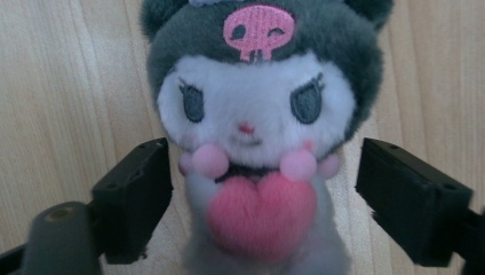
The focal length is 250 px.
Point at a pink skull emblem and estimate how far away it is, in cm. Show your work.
Position in the image: (260, 24)
Endpoints: (224, 33), (292, 33)
Apparent size = 292 - 224 = 68 px
Physical size ≈ 1.7 cm
Depth = focal length · physical size / apparent size = 250 · 1.7 / 68 = 6.2 cm
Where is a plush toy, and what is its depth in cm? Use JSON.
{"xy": [264, 65], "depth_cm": 6.2}
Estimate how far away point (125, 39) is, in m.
0.109
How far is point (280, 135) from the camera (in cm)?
6.3
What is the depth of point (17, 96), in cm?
11.3
